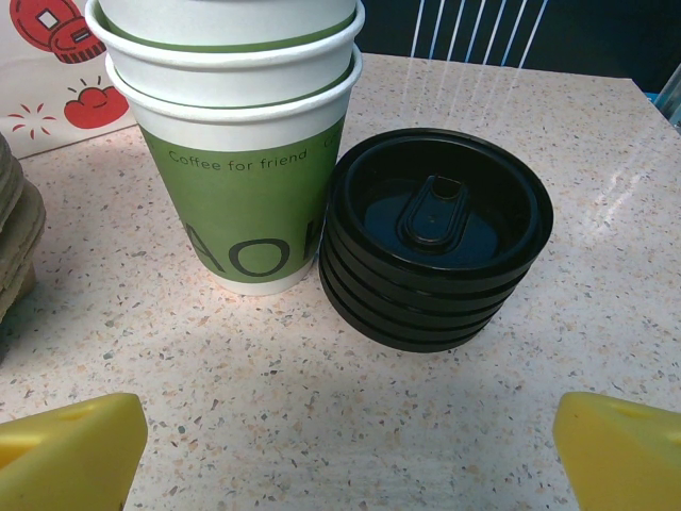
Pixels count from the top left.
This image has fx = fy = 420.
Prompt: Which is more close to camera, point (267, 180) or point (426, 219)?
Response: Point (267, 180)

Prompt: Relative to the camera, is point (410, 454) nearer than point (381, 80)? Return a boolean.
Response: True

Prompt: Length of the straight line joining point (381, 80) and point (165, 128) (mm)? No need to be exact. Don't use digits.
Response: Two hundred eighty-eight millimetres

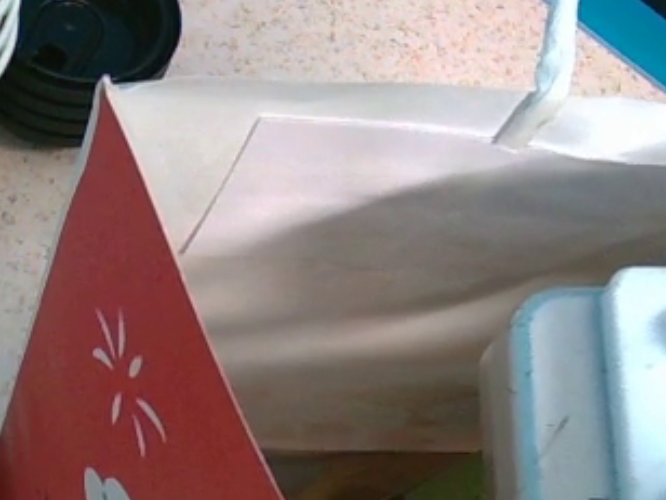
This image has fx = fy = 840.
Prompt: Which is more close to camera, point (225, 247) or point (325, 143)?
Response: Point (325, 143)

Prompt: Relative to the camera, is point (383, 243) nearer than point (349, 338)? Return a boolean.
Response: True

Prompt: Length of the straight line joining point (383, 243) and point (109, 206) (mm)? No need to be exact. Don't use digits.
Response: Fifty-one millimetres

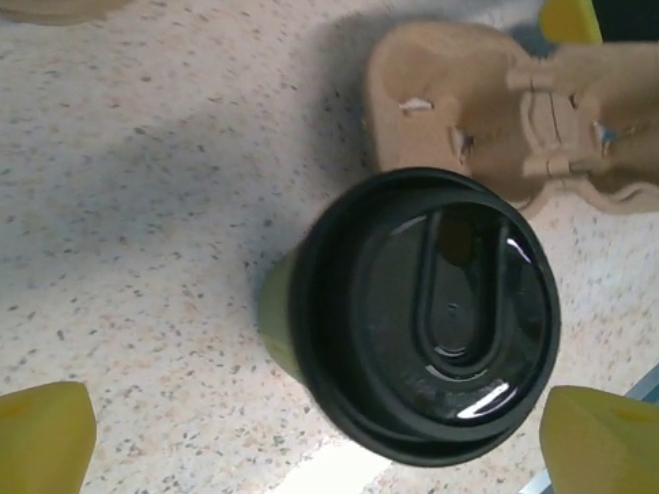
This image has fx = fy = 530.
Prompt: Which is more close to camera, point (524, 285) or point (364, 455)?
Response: Point (524, 285)

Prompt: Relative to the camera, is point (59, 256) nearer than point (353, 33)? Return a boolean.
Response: True

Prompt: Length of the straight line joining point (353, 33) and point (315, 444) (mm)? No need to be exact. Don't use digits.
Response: Two hundred sixteen millimetres

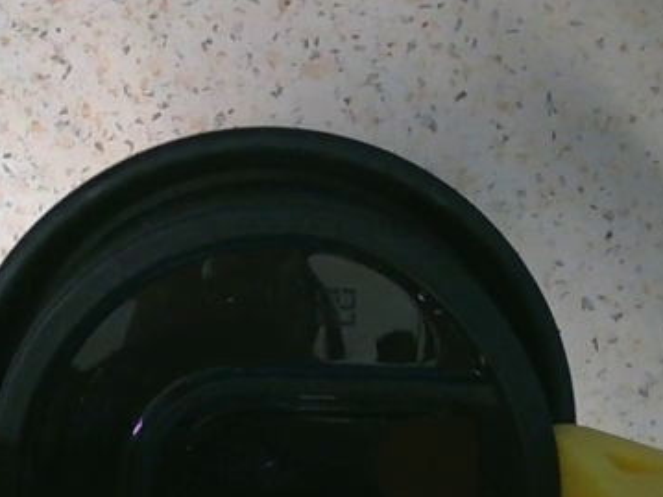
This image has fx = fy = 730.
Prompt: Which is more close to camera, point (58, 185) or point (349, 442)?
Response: Point (349, 442)

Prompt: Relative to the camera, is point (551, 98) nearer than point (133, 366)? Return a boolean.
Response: False

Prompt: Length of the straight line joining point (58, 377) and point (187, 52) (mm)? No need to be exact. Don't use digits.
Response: One hundred thirty-five millimetres

